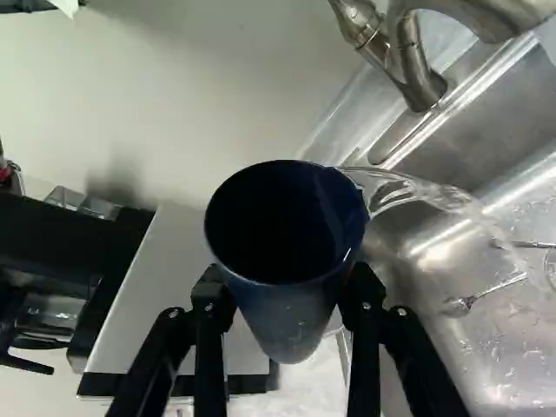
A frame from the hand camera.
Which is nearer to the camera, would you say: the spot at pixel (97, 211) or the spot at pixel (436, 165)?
The spot at pixel (436, 165).
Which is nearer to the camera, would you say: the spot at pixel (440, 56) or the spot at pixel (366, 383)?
The spot at pixel (366, 383).
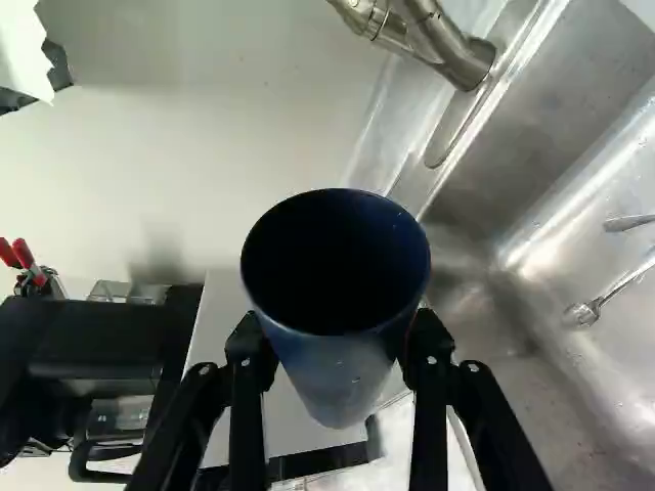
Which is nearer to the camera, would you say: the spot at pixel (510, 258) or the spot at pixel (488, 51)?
The spot at pixel (488, 51).
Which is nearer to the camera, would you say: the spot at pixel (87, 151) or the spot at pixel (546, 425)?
The spot at pixel (546, 425).
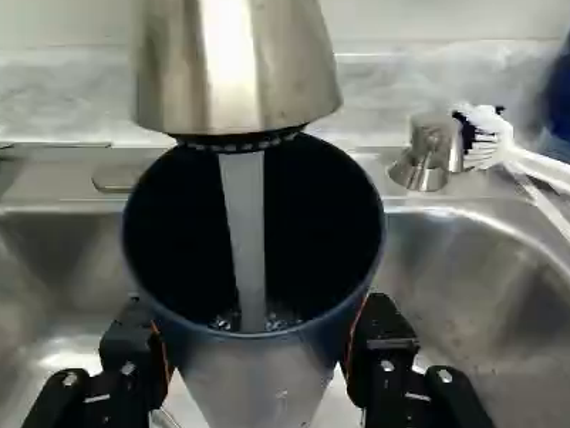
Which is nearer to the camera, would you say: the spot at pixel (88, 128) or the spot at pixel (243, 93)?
The spot at pixel (243, 93).
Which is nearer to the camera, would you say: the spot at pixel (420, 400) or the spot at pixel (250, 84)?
The spot at pixel (250, 84).
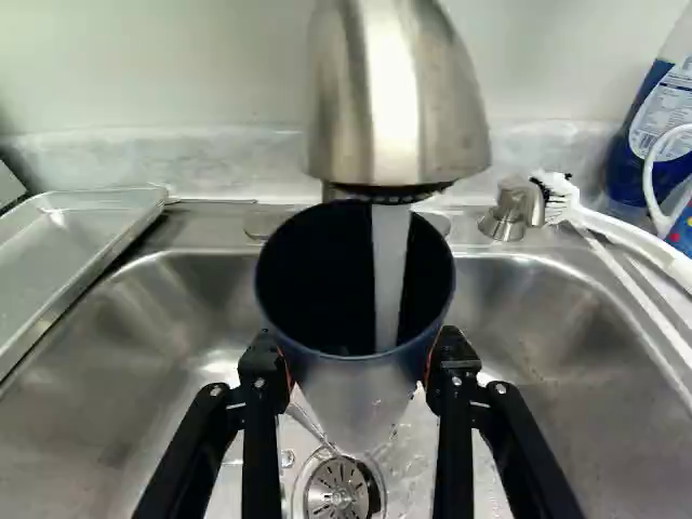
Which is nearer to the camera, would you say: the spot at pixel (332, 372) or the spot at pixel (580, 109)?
The spot at pixel (332, 372).
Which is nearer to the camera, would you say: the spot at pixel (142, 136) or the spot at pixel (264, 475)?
The spot at pixel (264, 475).
